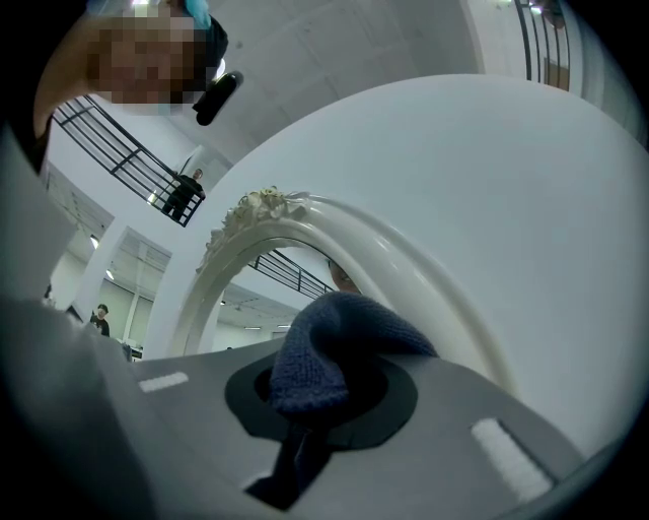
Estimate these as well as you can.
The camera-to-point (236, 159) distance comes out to 297.4 cm.
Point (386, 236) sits 10.0 cm from the camera.
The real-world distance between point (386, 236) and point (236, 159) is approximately 426.9 cm.
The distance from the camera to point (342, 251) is 11.3 cm.
